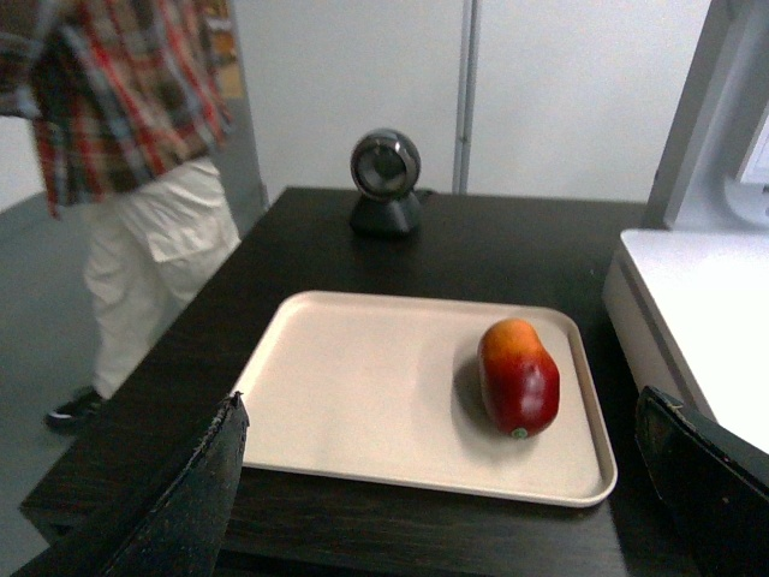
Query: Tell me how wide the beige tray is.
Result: Best guess: 0.302 m.
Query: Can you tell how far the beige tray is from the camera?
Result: About 0.430 m.
